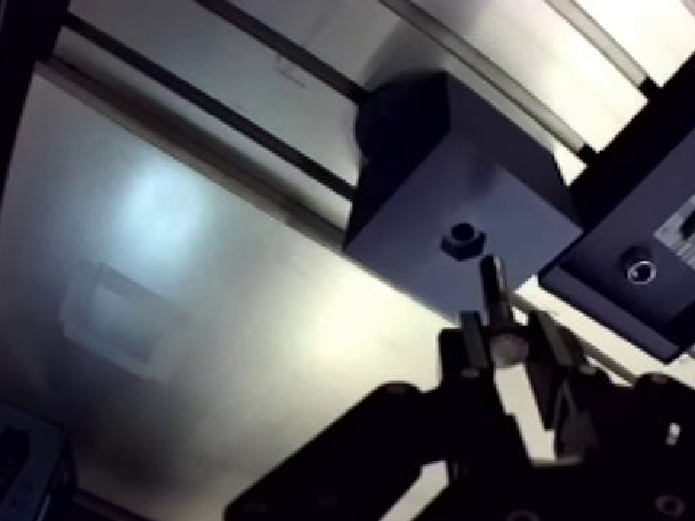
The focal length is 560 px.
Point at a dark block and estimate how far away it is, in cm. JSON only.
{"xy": [461, 200], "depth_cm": 22.2}
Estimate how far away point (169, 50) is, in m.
0.249
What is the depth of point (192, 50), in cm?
24.9
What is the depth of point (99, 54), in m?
0.248
